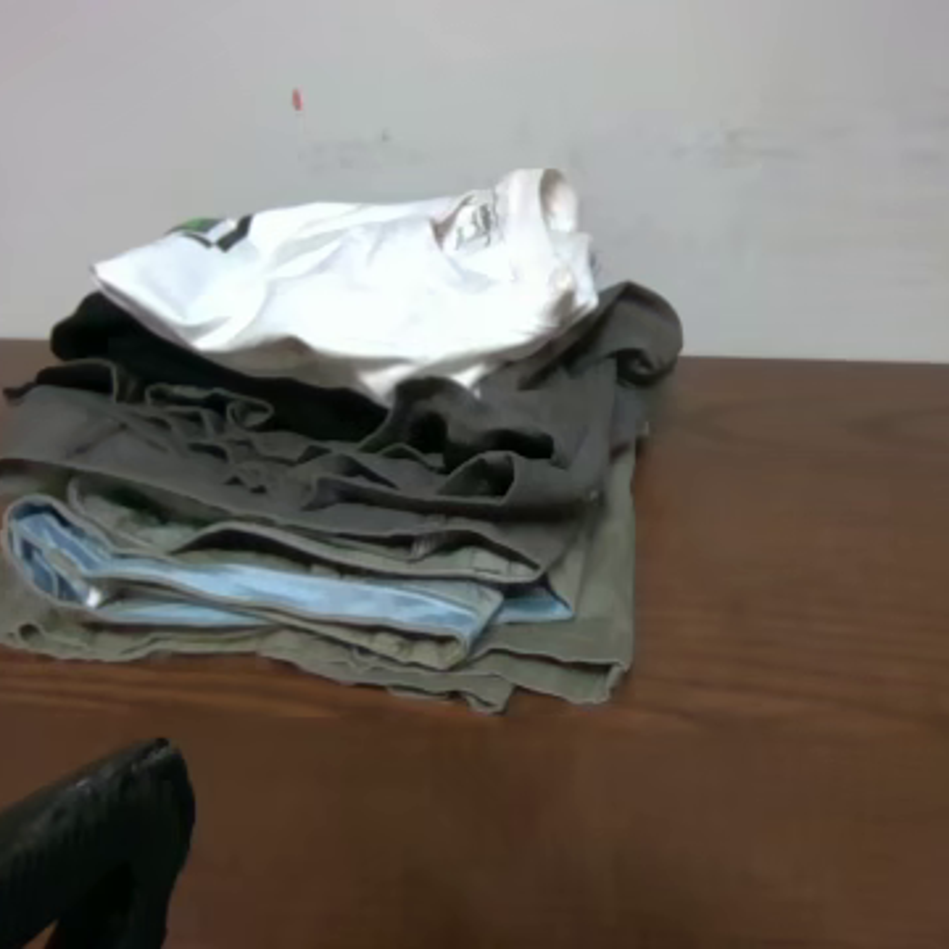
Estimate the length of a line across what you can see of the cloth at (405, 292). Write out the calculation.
True size: about 19.3 cm
Opposite edges: (158, 331), (590, 263)
Size in pixels = sqrt((590 - 158)^2 + (331 - 263)^2) = 437 px
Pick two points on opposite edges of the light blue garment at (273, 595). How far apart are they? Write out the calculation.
True size: about 18.1 cm
Opposite edges: (6, 546), (478, 633)
Size in pixels = sqrt((478 - 6)^2 + (633 - 546)^2) = 480 px
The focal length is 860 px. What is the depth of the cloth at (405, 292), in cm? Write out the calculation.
Depth = focal length * true size / size in pixels = 860 * 19.3 / 437 = 38.0 cm
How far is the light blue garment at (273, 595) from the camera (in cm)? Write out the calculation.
Depth = focal length * true size / size in pixels = 860 * 18.1 / 480 = 32.4 cm
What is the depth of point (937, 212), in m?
0.57
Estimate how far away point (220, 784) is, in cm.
29.1
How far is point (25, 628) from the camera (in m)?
0.35
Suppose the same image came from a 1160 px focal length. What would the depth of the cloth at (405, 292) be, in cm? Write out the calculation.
Depth = focal length * true size / size in pixels = 1160 * 19.3 / 437 = 51.2 cm
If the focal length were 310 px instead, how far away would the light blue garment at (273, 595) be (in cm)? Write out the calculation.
Depth = focal length * true size / size in pixels = 310 * 18.1 / 480 = 11.7 cm
